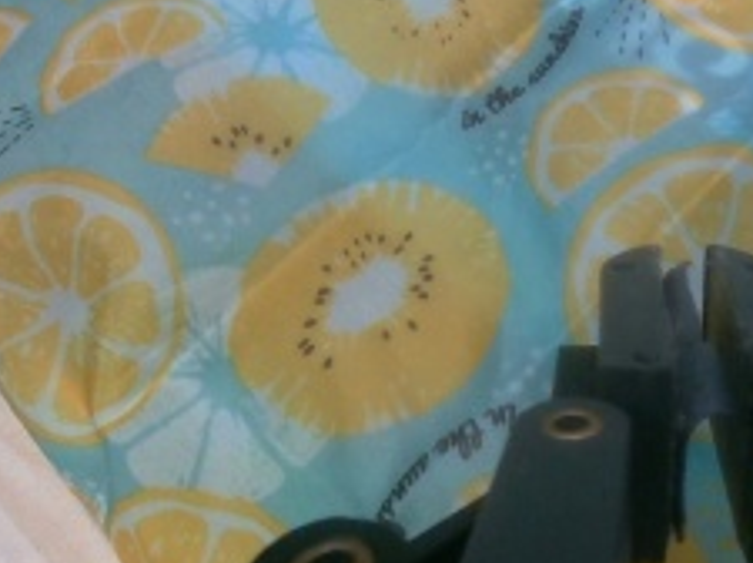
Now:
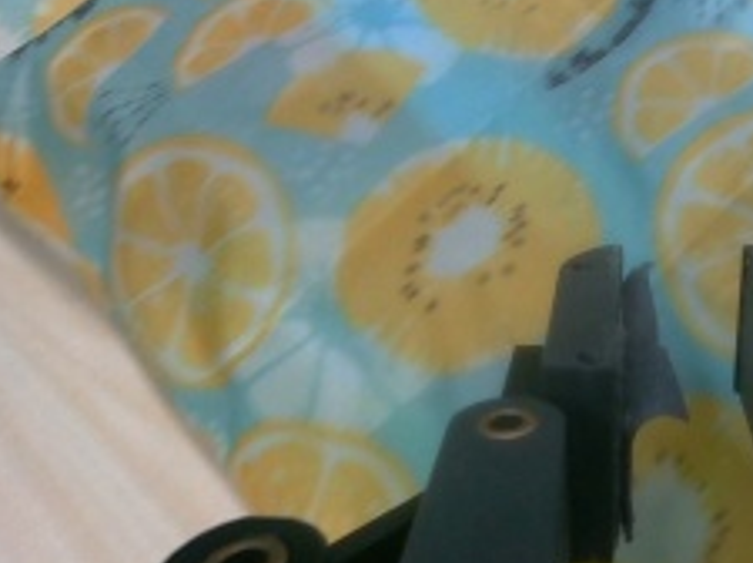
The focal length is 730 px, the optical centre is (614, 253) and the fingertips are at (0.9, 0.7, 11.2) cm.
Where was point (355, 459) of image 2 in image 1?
[243, 529]
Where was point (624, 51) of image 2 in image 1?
[541, 88]
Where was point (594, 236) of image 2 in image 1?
[503, 288]
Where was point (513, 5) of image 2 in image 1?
[426, 34]
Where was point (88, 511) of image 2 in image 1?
out of view
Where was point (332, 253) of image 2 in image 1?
[226, 305]
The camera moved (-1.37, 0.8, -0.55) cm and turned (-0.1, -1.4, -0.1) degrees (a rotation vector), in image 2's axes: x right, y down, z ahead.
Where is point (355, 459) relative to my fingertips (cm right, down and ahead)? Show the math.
Same point in image 1: (243, 529)
Lens distortion: small
With the camera's turn undone = (243, 529) rotated by (0.1, 1.4, 0.1) degrees = (265, 524)
Parallax in x = 265 − 355 = -90 px
Pixels from centre = 265 − 614 = -349 px
Depth = (focal length × move right − pixels from centre × move ahead) / parallax = (730 × (-1.37) − (-349) × (-0.55)) / (-90) = (-1000.1 − 191.95) / (-90) = -1192.05 / (-90) = 13.2 cm
Right of the camera = (x − centre x) × depth / focal length = (355 − 614) × 13.2 / 730 = -4.7 cm
Down from the camera = (y − centre y) × depth / focal length = (459 − 253) × 13.2 / 730 = 3.7 cm
Offset = (right, down, depth) − fingertips = (-4.7, 3.7, 13.2) − (0.9, 0.7, 11.2) = (-5.6, 3.0, 2.0) cm
Between the fingers? no
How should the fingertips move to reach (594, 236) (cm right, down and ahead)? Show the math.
Same point in image 1: (503, 288)
Lens distortion: small
With the camera's turn undone = (503, 288) rotated by (0.1, 1.4, 0.1) degrees = (521, 286)
Parallax in x = 521 − 594 = -73 px
Pixels from centre = 521 − 614 = -93 px
Depth = (focal length × move right − pixels from centre × move ahead) / parallax = (730 × (-1.37) − (-93) × (-0.55)) / (-73) = (-1000.1 − 51.15) / (-73) = -1051.25 / (-73) = 14.4 cm
Right of the camera = (x − centre x) × depth / focal length = (594 − 614) × 14.4 / 730 = -0.4 cm
Down from the camera = (y − centre y) × depth / focal length = (236 − 253) × 14.4 / 730 = -0.3 cm
Offset = (right, down, depth) − fingertips = (-0.4, -0.3, 14.4) − (0.9, 0.7, 11.2) = (-1.3, -1.0, 3.2) cm
Between the fingers? no
